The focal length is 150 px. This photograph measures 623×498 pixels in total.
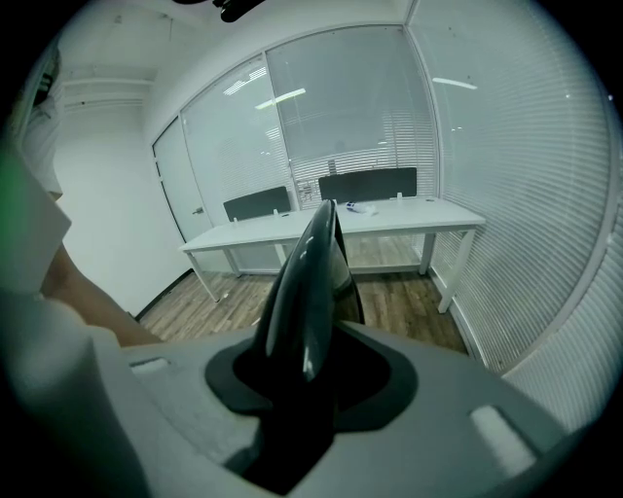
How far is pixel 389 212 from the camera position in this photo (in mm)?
812

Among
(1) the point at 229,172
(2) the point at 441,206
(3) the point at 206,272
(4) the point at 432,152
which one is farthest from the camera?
(3) the point at 206,272

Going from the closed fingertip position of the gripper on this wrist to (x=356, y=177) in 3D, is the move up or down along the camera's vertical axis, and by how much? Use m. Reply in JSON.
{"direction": "up", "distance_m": 0.627}

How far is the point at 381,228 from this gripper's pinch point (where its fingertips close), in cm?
67.7

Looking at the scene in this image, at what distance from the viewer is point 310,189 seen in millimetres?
1229

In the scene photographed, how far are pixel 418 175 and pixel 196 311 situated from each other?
8.685 feet

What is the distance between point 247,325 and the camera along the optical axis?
1.176m

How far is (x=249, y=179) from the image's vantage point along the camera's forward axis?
4.268 ft

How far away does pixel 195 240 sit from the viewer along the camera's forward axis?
126.3 centimetres

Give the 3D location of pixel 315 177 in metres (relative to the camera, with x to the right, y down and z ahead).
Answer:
(0.037, -0.615, 1.172)

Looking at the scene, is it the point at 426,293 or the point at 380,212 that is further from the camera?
the point at 426,293

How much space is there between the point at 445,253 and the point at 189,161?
2.886 meters

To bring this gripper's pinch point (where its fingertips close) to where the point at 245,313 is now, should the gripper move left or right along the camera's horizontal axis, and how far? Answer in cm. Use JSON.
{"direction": "left", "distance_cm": 64.1}

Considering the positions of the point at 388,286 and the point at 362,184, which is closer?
the point at 362,184

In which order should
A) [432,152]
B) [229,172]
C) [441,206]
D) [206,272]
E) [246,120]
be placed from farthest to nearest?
[206,272] → [229,172] → [246,120] → [432,152] → [441,206]

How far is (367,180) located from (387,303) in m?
1.018

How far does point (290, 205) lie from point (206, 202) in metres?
1.136

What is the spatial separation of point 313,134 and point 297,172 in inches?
13.65

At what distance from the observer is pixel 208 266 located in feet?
7.077

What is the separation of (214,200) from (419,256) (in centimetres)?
233.4

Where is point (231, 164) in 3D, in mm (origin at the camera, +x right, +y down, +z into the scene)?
(-821, -868, 1265)

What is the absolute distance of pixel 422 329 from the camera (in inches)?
31.70

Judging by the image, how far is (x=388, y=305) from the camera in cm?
106.9

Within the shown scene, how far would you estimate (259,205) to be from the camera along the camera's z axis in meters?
1.375

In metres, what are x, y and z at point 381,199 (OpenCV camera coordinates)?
(0.571, -0.408, 1.101)

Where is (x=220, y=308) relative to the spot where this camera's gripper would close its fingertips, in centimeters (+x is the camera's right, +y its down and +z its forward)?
(-100.4, 60.7, 130.3)

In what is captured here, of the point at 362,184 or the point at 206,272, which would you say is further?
the point at 206,272
